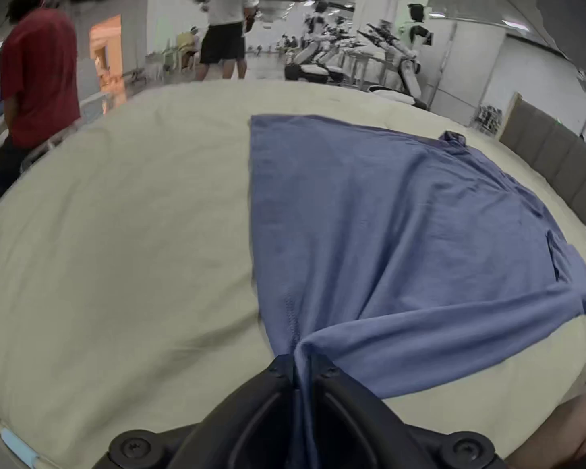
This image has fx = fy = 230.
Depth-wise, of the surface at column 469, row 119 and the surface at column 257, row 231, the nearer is the surface at column 257, row 231.
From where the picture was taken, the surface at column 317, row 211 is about 19.9 cm away.
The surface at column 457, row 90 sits 217.6 cm from the camera.
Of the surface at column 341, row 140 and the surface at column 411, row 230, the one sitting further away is the surface at column 341, row 140.
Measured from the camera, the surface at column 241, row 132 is 33.1 cm away.
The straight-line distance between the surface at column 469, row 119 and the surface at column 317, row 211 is 323.6 cm.
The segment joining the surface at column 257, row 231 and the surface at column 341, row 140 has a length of 23.4 cm.
